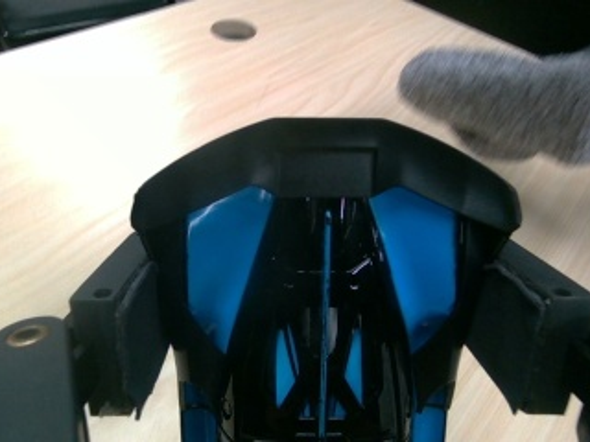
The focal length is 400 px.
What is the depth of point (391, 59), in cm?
42.6
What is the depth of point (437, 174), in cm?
7.0
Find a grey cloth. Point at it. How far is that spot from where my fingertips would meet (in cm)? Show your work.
Where the fingertips would meet: at (307, 247), depth: about 11.4 cm
Grey cloth: at (515, 102), depth: about 21.8 cm
Ahead = object depth - fingertip depth = 21.8 - 11.4 = 10.4 cm
Right of the fingertips: about 12.4 cm
Down from the fingertips: about -7.3 cm
Distance = sqrt(ahead^2 + right^2 + down^2) = sqrt(10.4^2 + 12.4^2 + (-7.3)^2) = 17.8 cm
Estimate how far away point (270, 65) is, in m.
0.40
